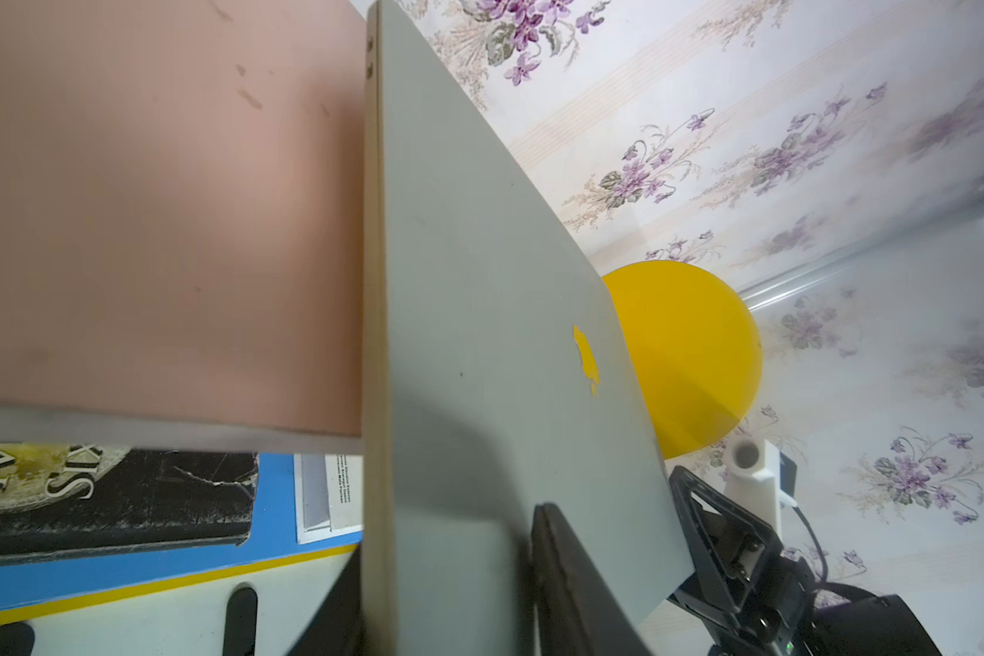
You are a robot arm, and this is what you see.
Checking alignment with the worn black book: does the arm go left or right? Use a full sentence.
Relative to the gripper, the worn black book is on the left.

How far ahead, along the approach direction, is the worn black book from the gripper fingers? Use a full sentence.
The forward distance from the fingertips along the tool axis to the worn black book is 73 mm.

